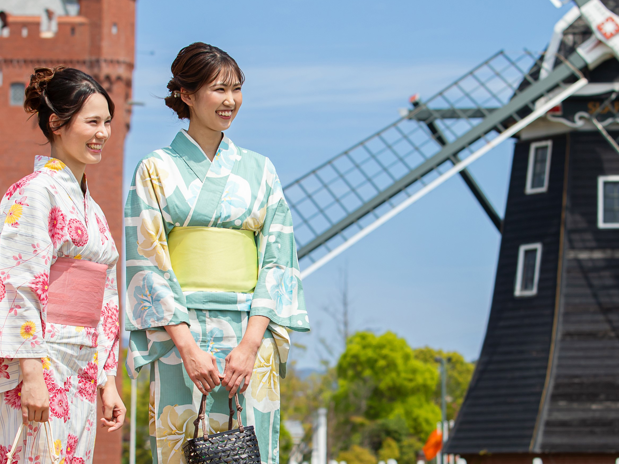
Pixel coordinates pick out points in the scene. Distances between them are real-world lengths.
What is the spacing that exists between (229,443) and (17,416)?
746mm

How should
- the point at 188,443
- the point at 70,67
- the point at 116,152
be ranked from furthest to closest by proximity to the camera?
the point at 116,152 → the point at 70,67 → the point at 188,443

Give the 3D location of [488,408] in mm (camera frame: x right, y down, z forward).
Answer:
(2965, 2936, 19048)

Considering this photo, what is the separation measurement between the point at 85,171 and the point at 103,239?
509mm

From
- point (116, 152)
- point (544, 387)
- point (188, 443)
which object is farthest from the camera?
point (116, 152)

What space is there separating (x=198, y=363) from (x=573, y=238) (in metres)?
15.5

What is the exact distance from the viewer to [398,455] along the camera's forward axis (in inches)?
2050

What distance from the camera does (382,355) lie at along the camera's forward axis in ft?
177

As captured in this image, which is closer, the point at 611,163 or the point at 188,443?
the point at 188,443

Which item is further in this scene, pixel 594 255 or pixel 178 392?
pixel 594 255

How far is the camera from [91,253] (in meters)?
4.27

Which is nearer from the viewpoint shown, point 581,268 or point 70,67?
point 70,67

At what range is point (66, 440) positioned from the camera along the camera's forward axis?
13.3ft

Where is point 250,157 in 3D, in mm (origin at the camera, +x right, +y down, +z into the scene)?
(-227, -288, 4442)

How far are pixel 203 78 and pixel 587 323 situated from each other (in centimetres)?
1514

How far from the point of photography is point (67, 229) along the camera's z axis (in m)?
4.18

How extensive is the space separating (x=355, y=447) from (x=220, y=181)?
4637 centimetres

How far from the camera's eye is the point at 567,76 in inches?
733

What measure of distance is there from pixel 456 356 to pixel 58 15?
4888cm

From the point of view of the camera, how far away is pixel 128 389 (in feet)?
213

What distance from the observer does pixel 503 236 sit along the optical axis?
20208mm

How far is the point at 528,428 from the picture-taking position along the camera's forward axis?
59.9 feet

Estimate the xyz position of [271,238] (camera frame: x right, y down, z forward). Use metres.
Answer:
(-0.14, 0.02, 4.34)
